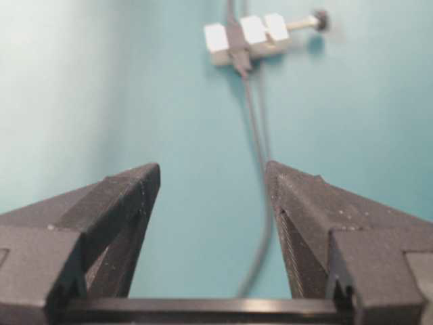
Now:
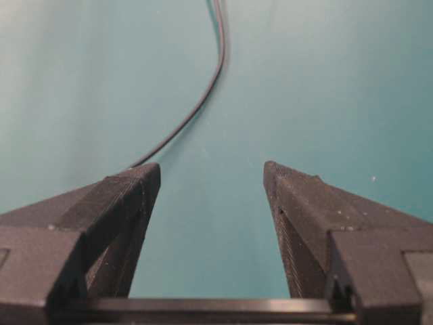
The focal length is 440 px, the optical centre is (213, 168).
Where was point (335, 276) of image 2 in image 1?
on the gripper
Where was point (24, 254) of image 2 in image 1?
on the gripper
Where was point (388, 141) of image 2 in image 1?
out of view
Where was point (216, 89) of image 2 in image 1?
[266, 264]
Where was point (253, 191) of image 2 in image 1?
out of view
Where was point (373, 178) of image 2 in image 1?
out of view
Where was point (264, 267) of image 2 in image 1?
out of view
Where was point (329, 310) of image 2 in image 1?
on the gripper
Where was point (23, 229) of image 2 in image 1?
on the gripper
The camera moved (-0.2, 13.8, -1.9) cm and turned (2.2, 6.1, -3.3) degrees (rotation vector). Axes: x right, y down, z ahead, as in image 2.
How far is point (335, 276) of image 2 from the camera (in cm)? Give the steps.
In image 1: it moves with the camera, so can't triangulate
Estimated depth ≈ 8.1 cm
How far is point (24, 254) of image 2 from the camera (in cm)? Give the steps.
In image 1: it moves with the camera, so can't triangulate
Estimated depth ≈ 7.4 cm
